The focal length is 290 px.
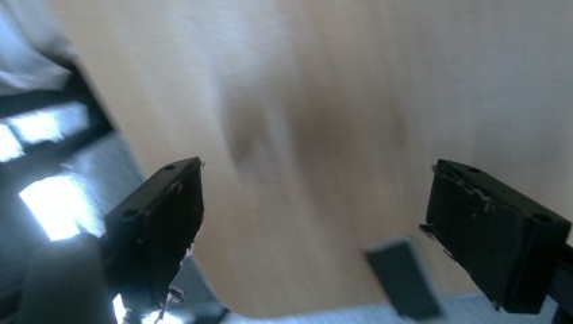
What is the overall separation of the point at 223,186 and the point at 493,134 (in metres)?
0.105

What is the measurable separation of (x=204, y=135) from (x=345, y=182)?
0.059 metres

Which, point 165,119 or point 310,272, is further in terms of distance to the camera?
point 310,272

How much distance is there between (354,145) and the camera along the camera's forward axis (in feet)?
0.366

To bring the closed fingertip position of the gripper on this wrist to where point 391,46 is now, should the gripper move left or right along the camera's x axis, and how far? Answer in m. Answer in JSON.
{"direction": "right", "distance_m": 0.026}

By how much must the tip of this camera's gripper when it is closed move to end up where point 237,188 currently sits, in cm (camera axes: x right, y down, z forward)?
(-2.9, 0.3, 1.3)

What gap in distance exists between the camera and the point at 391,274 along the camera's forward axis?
13.7 centimetres

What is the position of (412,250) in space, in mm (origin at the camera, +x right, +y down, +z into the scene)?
(57, 39, 130)

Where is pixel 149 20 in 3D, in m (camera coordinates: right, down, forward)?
(-0.047, -0.049, 0.100)

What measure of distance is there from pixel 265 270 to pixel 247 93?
3.40 inches

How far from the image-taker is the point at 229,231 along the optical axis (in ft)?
0.444

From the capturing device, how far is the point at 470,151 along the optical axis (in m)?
0.108

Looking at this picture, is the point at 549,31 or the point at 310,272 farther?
the point at 310,272

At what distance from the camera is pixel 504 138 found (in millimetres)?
105

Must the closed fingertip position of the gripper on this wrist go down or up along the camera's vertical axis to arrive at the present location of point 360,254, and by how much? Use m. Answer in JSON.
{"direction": "down", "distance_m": 0.034}

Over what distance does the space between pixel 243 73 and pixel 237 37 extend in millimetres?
12

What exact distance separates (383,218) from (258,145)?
0.200 feet

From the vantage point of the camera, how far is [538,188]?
0.112 m

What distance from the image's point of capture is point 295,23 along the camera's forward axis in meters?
0.096

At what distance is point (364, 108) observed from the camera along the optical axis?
105 millimetres

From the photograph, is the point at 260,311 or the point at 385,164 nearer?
the point at 385,164

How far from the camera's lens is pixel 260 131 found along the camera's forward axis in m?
0.113

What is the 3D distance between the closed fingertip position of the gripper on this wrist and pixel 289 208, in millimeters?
20

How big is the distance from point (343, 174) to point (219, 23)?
0.071 metres

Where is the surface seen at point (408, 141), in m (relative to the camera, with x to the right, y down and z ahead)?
(0.046, -0.008, 0.109)
